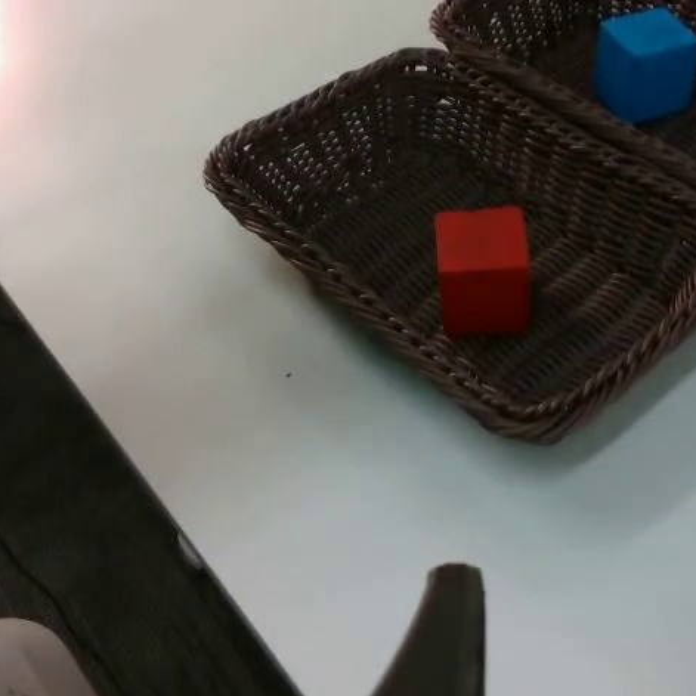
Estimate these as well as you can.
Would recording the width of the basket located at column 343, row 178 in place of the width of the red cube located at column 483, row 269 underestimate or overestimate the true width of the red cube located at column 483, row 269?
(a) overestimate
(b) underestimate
a
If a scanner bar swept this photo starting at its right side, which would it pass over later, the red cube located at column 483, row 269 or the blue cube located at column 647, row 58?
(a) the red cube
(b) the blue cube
a
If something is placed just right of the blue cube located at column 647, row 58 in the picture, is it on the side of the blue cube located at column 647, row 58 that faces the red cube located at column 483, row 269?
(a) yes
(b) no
b
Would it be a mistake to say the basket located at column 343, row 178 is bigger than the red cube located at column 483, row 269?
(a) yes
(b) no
b
